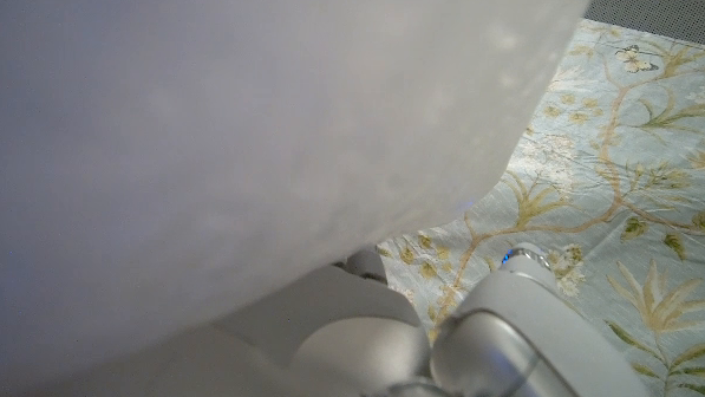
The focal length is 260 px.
Q: Depth reading at point 439,235? Give it in inches. Reply in plain English.
A: The camera's distance to point 439,235 comes out to 21.1 inches.
Q: depth from camera for point 549,210
Give it in inches. Reply in plain English.
A: The camera depth at point 549,210 is 19.0 inches.
Q: Tell me how far into the scene point 557,234 sits, measured from the camera. Give it in inches. Reply in plain English.
A: The picture puts point 557,234 at a depth of 18.4 inches.
Q: Estimate the distance from the camera to point 652,41. Give it in inches. Reply in plain English.
A: From the lens, point 652,41 is about 23.2 inches away.
Q: What's the z-distance of point 660,27 from the camera? Give it in inches. Reply in plain English.
A: Seen from the camera, point 660,27 lies at a depth of 25.0 inches.
Q: How much distance lies between point 549,210 and point 557,234, point to point? Give it in inches. Reply in plain English.
A: The segment joining point 549,210 and point 557,234 has a length of 1.6 inches.
